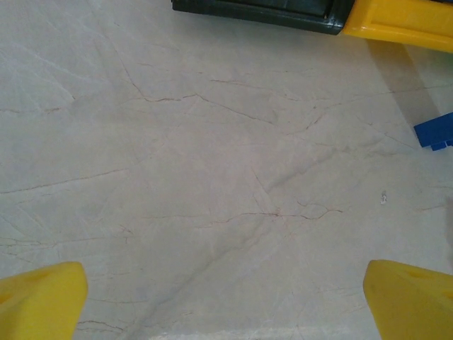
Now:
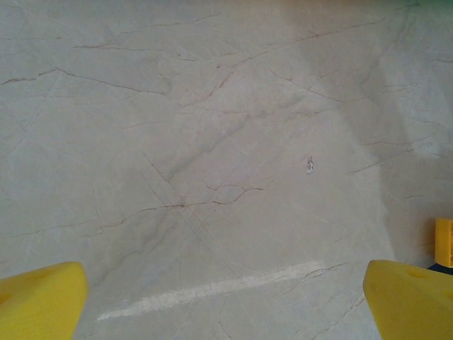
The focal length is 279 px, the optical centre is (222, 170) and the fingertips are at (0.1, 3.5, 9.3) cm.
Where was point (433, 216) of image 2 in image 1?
out of view
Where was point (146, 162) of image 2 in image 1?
[252, 175]
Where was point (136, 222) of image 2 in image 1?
[239, 223]
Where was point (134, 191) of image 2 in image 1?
[241, 197]
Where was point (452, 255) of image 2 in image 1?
out of view
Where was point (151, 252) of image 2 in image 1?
[248, 250]
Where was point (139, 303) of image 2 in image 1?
[233, 293]
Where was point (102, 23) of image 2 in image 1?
[232, 65]
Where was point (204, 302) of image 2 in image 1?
[285, 303]
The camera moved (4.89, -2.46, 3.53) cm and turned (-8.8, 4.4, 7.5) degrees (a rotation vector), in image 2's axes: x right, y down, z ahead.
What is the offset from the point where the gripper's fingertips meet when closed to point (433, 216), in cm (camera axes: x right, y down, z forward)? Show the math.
Same point in image 1: out of view, so can't triangulate
Depth ~ 21.3 cm
Right of the camera ~ 16.4 cm
Down from the camera ~ 3.5 cm
Offset = (right, down, depth) - fingertips = (16.4, 3.5, 21.3) - (0.1, 3.5, 9.3) = (16.3, 0.0, 12.0) cm
Between the fingers? no
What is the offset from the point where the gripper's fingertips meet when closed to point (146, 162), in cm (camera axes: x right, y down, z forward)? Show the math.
Same point in image 1: (252, 175)
Lens distortion: small
With the camera's turn undone = (252, 175) rotated by (8.8, -4.4, -7.5) degrees = (228, 130)
Shift in x = 228 - 146 = 82 px
Pixels from centre = 228 - 222 = 6 px
Depth = (focal length * move right - pixels from centre * move ahead) / shift = (279 * 4.89 - 6 * 3.53) / 82 = (1364.31 - 21.18) / 82 = 1343.13 / 82 = 16.4 cm
Right of the camera = (x - centre x) * depth / focal length = (146 - 222) * 16.4 / 279 = -4.5 cm
Down from the camera = (y - centre y) * depth / focal length = (162 - 170) * 16.4 / 279 = -0.5 cm
Offset = (right, down, depth) - fingertips = (-4.5, -0.5, 16.4) - (0.1, 3.5, 9.3) = (-4.6, -4.0, 7.1) cm
Between the fingers? no
